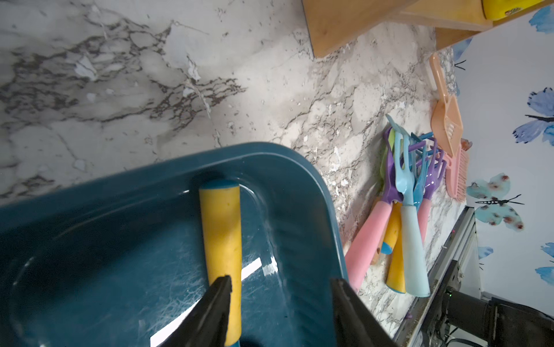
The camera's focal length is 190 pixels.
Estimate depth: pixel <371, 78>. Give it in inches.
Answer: 10.1
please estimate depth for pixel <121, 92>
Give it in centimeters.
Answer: 11.0
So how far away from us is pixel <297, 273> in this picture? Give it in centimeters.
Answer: 16.0
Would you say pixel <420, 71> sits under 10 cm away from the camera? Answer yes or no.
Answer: No
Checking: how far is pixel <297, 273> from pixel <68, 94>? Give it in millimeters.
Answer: 178
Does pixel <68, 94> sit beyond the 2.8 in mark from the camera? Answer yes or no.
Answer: Yes
